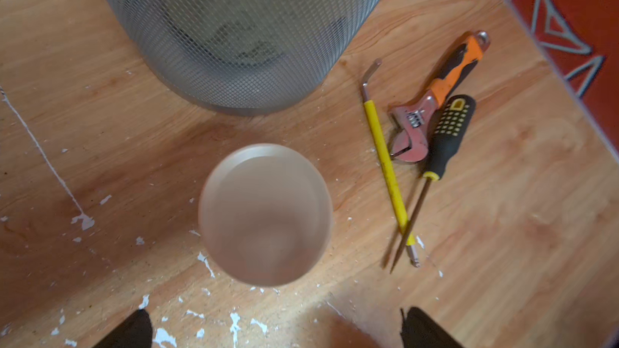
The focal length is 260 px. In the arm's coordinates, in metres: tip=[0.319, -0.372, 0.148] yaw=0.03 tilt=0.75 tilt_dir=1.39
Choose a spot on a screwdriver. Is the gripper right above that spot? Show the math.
Screwdriver: pixel (458, 109)
Spot straight below the gripper: (246, 281)
Offset right in the picture ≈ 0.212 m
Offset up in the picture ≈ 0.154 m
Picture right, in the arm's axes = (cos(yaw), sin(yaw)) = (cos(0.03), sin(0.03)) = (1.000, 0.030)
Picture up, in the arm's axes = (-sin(yaw), cos(yaw)) = (-0.030, 1.000)
Move = offset right * picture right + offset up * picture up = 0.212 * (1.000, 0.030) + 0.154 * (-0.030, 1.000) = (0.207, 0.160) m
Target = tip + move = (0.319, -0.372) + (0.207, 0.160) = (0.526, -0.212) m
Distance to move = sqrt(0.207^2 + 0.160^2) = 0.262 m
Lined up (within 0.02 m)? 0.262 >= 0.02, so no
